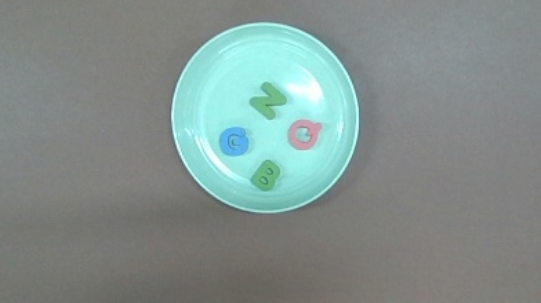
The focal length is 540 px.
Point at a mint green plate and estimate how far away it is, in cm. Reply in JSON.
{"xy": [267, 113], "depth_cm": 58.2}
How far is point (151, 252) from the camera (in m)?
0.62
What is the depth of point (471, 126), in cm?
58.3
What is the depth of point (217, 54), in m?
0.56
